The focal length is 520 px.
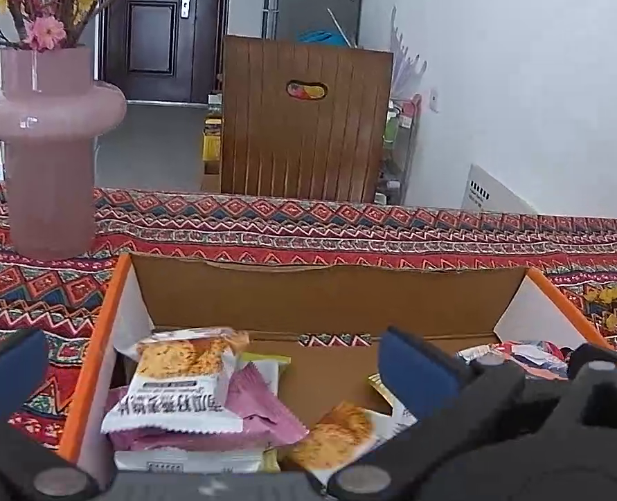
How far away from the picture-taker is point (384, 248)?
0.577 metres

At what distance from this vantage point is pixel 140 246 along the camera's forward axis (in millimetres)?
498

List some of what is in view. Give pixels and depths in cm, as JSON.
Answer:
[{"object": "snack packets", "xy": [183, 383], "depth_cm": 22.2}, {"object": "cardboard box", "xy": [325, 289], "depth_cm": 38.0}]

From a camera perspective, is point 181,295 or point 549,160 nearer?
point 181,295

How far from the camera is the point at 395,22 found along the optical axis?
7.515 feet

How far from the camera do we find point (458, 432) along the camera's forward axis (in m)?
0.077

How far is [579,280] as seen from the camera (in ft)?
1.818

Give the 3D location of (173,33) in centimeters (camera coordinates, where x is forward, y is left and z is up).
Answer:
(429.1, 118.6, 197.3)

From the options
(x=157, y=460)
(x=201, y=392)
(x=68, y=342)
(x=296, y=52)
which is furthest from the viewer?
(x=296, y=52)

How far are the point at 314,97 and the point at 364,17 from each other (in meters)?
1.922

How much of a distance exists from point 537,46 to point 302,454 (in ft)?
4.349

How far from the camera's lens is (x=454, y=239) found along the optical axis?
62.7 cm

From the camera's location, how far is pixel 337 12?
2815 mm

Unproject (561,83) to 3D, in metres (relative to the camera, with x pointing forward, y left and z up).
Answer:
(1.142, -0.652, 0.394)

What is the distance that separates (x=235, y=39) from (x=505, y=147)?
832 mm

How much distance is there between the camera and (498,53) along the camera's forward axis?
142.5 cm

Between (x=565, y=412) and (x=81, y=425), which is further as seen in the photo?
(x=81, y=425)

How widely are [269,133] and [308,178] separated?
141 mm
